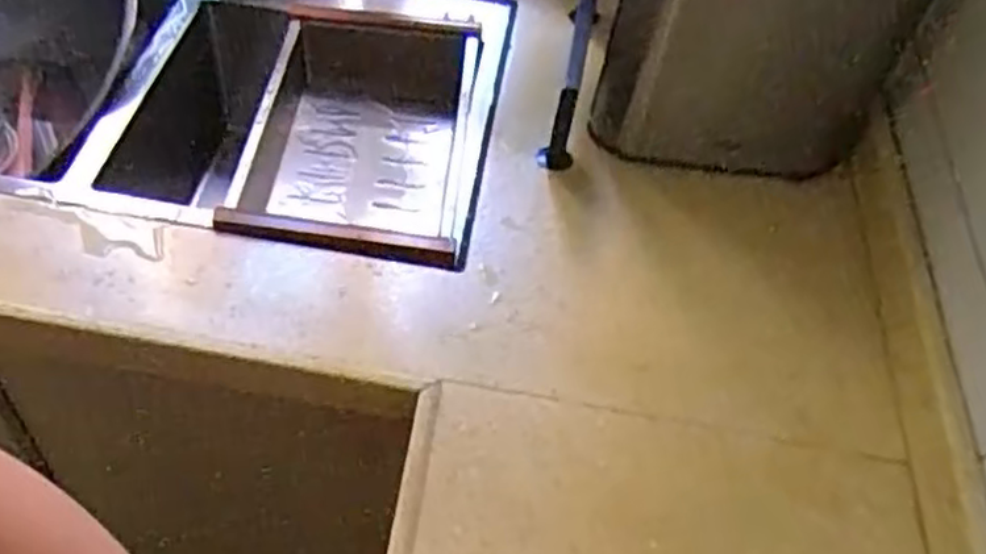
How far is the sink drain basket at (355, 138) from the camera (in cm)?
84.3
